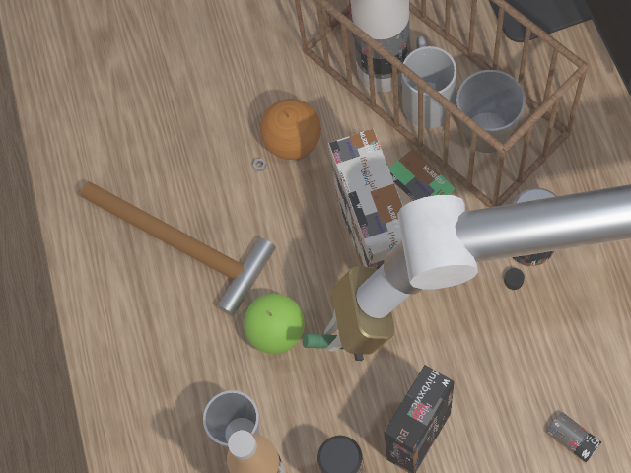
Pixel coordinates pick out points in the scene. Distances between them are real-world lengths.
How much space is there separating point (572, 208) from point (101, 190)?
71.8cm

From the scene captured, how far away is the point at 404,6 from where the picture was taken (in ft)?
5.29

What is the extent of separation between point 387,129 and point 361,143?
0.22m

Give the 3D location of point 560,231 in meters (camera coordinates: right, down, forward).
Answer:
(0.253, -0.006, 1.296)

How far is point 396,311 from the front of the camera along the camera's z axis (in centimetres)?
167.1

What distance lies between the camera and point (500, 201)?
67.01 inches

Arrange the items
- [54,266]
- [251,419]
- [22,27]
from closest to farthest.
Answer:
[251,419]
[54,266]
[22,27]

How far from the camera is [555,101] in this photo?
5.067 ft

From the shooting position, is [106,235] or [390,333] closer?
[390,333]

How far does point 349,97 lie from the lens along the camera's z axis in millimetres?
1788

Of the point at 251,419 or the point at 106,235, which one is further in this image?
the point at 106,235

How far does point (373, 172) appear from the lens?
153.4cm

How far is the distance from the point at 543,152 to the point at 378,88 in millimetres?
252

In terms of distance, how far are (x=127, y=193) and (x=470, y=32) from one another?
527 millimetres

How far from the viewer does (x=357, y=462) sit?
1.47m

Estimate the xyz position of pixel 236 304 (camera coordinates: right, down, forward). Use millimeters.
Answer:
(-106, 91, 1669)

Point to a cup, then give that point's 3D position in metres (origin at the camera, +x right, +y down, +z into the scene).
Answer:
[491,105], at (0.244, -0.181, 1.742)

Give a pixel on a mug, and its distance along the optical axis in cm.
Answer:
(436, 75), 175.8 cm

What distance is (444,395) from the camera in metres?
1.45
